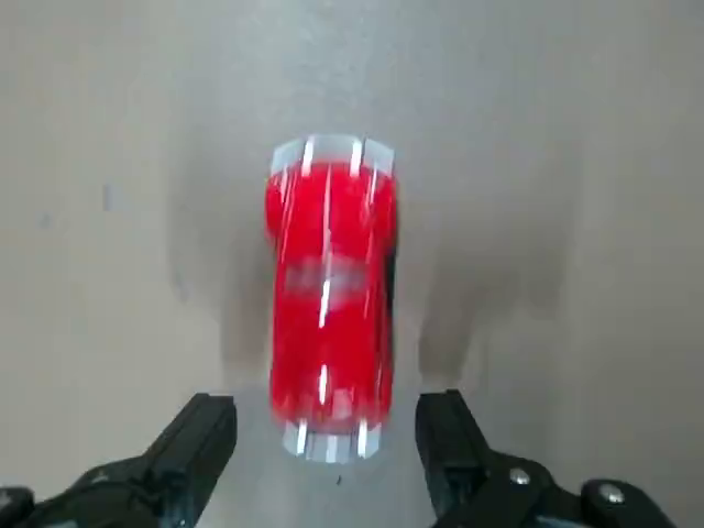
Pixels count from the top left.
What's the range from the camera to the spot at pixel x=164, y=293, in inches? 6.7 in.
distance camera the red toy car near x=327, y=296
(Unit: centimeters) 12.2 cm.
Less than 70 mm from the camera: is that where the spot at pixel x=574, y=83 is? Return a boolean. False
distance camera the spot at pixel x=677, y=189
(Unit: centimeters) 15.6 cm.
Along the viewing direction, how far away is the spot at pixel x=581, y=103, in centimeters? 15.2 cm.
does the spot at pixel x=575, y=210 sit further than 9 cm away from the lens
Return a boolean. True
